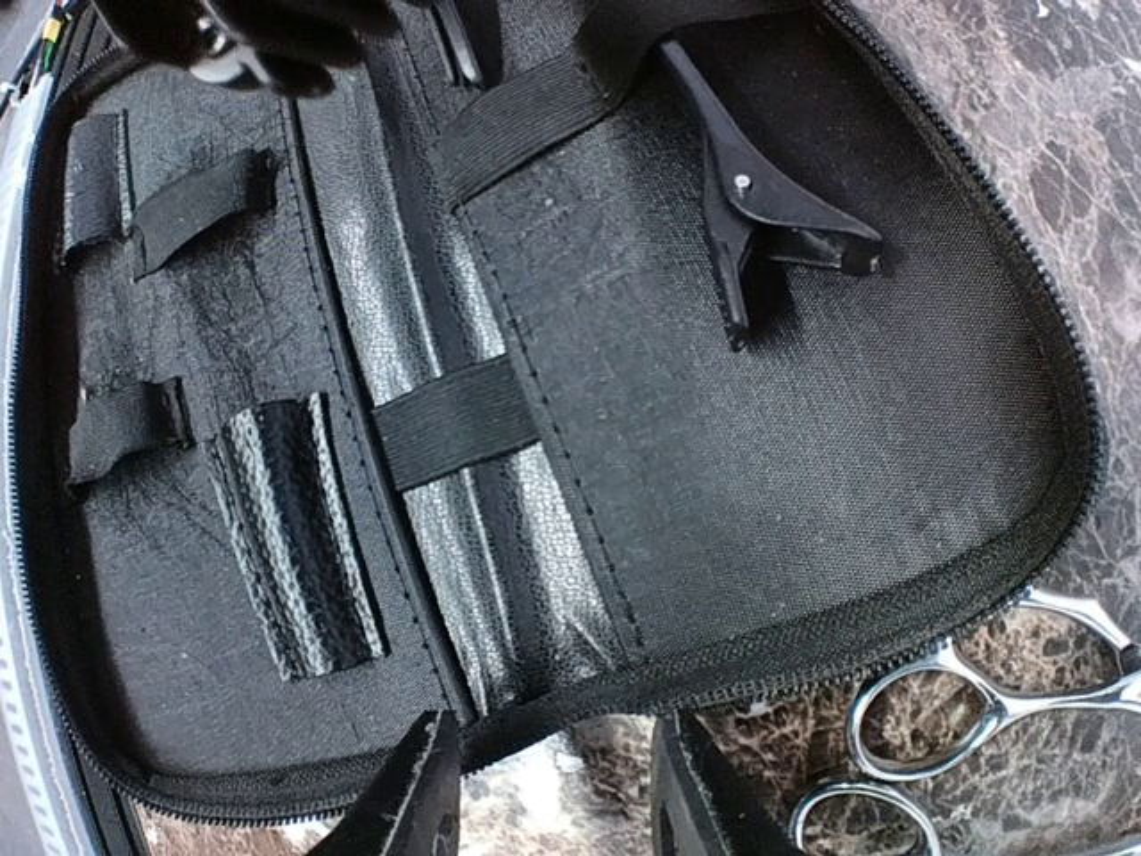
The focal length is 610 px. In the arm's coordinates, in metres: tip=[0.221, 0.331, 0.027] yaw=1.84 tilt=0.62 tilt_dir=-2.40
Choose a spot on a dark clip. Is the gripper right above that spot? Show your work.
Dark clip: pixel (758, 213)
Going straight down, the gripper lands at: (568, 726)
Offset right in the picture ~ 0.036 m
Offset up in the picture ~ 0.084 m
Picture right, in the arm's axes = (cos(yaw), sin(yaw)) = (cos(1.84), sin(1.84)) = (-0.266, 0.964)
Picture up, in the arm's axes = (-sin(yaw), cos(yaw)) = (-0.964, -0.266)
Move = offset right * picture right + offset up * picture up = 0.036 * (-0.266, 0.964) + 0.084 * (-0.964, -0.266) = (-0.091, 0.012) m
Goal = tip + move = (0.221, 0.331) + (-0.091, 0.012) = (0.130, 0.343) m
Distance to move = sqrt((-0.091)**2 + 0.012**2) = 0.092 m
Lined up (within 0.02 m)? 0.092 >= 0.02, so no
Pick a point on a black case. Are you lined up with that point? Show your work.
Black case: pixel (726, 525)
Going straight down, the gripper lands at: (568, 726)
Offset right in the picture ~ 0.027 m
Offset up in the picture ~ 0.036 m
Picture right, in the arm's axes = (cos(yaw), sin(yaw)) = (cos(1.84), sin(1.84)) = (-0.266, 0.964)
Picture up, in the arm's axes = (-sin(yaw), cos(yaw)) = (-0.964, -0.266)
Move = offset right * picture right + offset up * picture up = 0.027 * (-0.266, 0.964) + 0.036 * (-0.964, -0.266) = (-0.042, 0.016) m
Goal = tip + move = (0.221, 0.331) + (-0.042, 0.016) = (0.179, 0.347) m
Distance to move = sqrt((-0.042)**2 + 0.016**2) = 0.045 m
Lined up (within 0.02 m)? 0.045 >= 0.02, so no
